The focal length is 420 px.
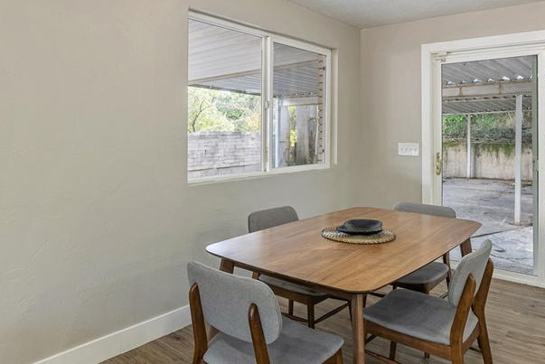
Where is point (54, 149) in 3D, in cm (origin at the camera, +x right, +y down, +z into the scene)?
(-115, -18, 224)

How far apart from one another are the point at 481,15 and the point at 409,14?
2.08 ft

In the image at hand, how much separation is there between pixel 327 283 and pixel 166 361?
1446 mm

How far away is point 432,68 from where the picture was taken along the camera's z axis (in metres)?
3.99

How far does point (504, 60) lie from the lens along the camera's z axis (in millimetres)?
3653

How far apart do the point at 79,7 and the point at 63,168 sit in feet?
2.91

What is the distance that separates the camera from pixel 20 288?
7.16ft

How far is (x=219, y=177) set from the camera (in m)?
3.12

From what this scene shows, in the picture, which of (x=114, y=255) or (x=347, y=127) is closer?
(x=114, y=255)

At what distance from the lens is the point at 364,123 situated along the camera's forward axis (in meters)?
4.47

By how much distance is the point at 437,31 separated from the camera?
153 inches

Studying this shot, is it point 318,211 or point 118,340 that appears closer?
point 118,340

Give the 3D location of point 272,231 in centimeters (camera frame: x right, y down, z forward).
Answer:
(1, 27, 239)

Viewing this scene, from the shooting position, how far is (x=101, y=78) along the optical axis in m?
2.39

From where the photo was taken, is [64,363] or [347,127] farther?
[347,127]

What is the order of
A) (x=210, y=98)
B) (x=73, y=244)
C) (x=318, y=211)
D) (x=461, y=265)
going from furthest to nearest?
1. (x=318, y=211)
2. (x=210, y=98)
3. (x=73, y=244)
4. (x=461, y=265)

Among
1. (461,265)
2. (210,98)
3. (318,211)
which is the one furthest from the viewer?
(318,211)

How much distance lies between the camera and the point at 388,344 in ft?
8.97

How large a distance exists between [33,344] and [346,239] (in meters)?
1.70

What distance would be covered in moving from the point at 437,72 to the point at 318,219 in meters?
2.28

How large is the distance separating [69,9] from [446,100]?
3.35 meters

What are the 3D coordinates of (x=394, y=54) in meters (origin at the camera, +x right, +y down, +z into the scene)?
(1.28, -1.34, 4.20)

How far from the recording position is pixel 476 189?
3.94 m
